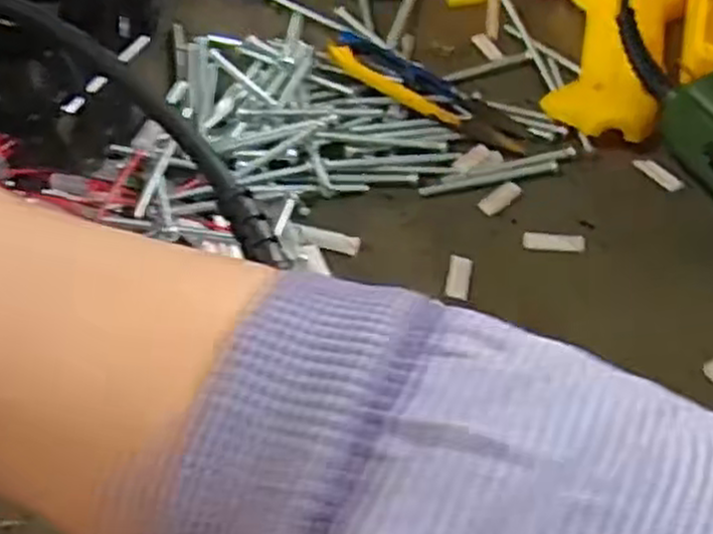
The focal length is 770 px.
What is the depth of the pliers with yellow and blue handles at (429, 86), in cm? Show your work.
Opposite edges: (333, 43), (527, 149)
Physical size ~ 9.9 cm
Size in pixels = sqrt((527 - 333)**2 + (149 - 43)**2) = 221 px
Distance = focal length * physical size / size in pixels = 770 * 9.9 / 221 = 34.5 cm
